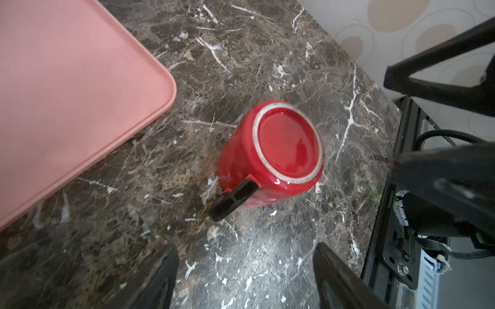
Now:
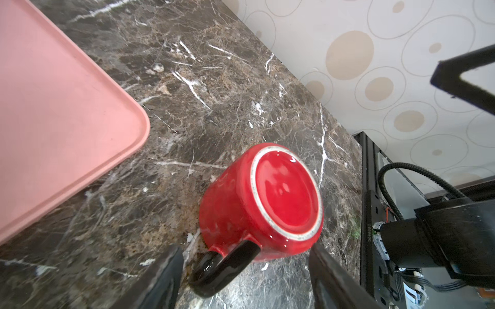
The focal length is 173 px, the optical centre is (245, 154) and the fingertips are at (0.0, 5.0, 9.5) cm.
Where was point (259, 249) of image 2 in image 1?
[257, 187]
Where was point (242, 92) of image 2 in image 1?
[264, 54]
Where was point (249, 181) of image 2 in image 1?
[251, 132]
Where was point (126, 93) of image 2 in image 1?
[157, 61]
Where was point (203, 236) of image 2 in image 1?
[221, 182]
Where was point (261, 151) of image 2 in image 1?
[266, 107]
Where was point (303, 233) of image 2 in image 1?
[297, 179]
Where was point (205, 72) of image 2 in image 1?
[227, 36]
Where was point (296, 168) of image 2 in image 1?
[300, 124]
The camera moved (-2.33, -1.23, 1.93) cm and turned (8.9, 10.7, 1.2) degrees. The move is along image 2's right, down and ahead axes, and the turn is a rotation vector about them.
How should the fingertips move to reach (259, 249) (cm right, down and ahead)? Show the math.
In image 1: (257, 187)
Lens distortion: small
With the camera's turn undone = (257, 187) rotated by (-8.9, -10.7, -1.2) degrees = (225, 216)
Disparity in x = 225 - 259 = -34 px
Pixels from centre = 225 - 245 = -20 px
Depth = (focal length × move right - pixels from centre × move ahead) / disparity = (173 × (-2.33) - (-20) × 1.93) / (-34) = (-403.09 - (-38.6)) / (-34) = -364.49 / (-34) = 10.7 cm
Right of the camera ≈ 0.8 cm
Down from the camera ≈ 5.5 cm
From the fingertips = (right, down, depth) - fingertips = (0.8, 5.5, 10.7) - (0.0, 5.0, 9.5) = (0.8, 0.5, 1.2) cm
Would closing now pinch that exact spot? maybe
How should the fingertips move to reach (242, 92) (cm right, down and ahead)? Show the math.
In image 1: (264, 54)
Lens distortion: small
With the camera's turn undone = (264, 54) rotated by (-8.9, -10.7, -1.2) degrees = (230, 87)
Disparity in x = 230 - 242 = -12 px
Pixels from centre = 230 - 245 = -15 px
Depth = (focal length × move right - pixels from centre × move ahead) / disparity = (173 × (-2.33) - (-15) × 1.93) / (-12) = (-403.09 - (-28.95)) / (-12) = -374.14 / (-12) = 31.2 cm
Right of the camera ≈ -0.4 cm
Down from the camera ≈ -10.4 cm
From the fingertips = (right, down, depth) - fingertips = (-0.4, -10.4, 31.2) - (0.0, 5.0, 9.5) = (-0.4, -15.4, 21.7) cm
Would closing now pinch that exact spot? no
